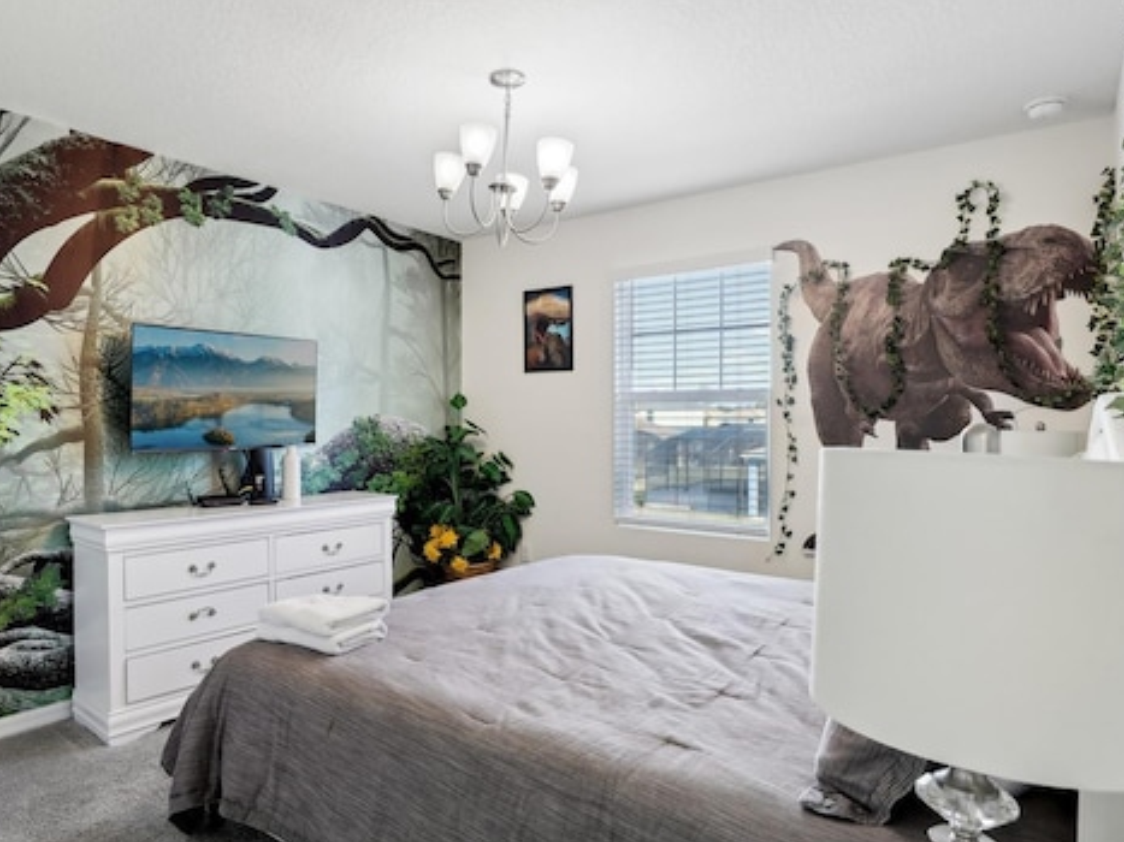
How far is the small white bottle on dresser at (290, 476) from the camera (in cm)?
370.9
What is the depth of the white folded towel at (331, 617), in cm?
218.6
